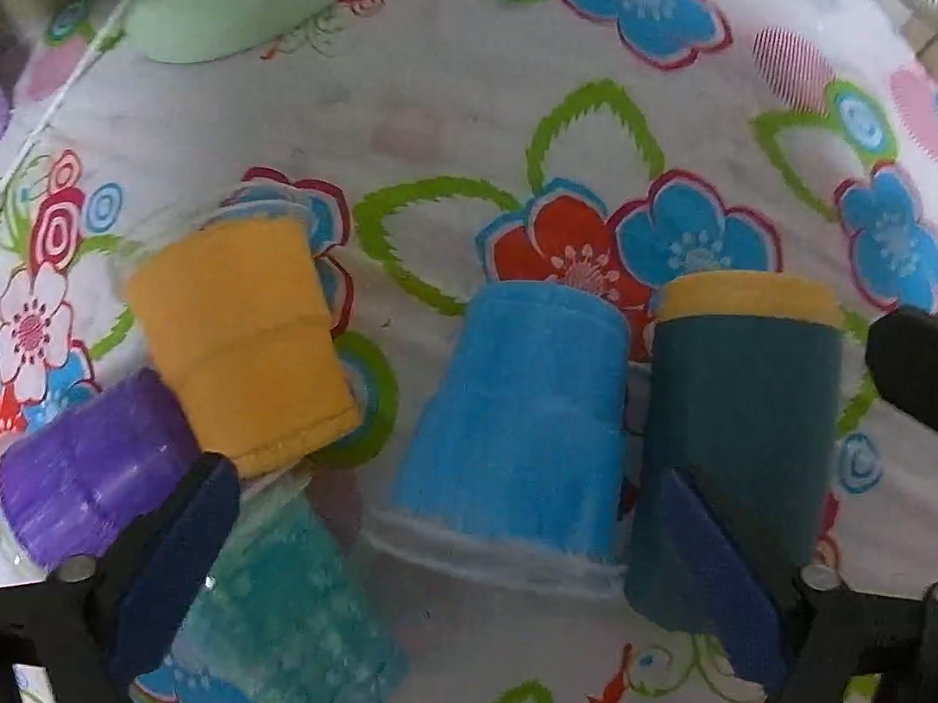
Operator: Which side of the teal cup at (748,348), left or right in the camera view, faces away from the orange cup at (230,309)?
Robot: Right
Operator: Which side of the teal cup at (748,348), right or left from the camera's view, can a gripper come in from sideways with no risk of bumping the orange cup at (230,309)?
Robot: Right
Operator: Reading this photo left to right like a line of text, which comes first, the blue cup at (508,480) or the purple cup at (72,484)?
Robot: The purple cup
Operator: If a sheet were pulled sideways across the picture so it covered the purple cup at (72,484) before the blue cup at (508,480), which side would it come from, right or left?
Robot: Left
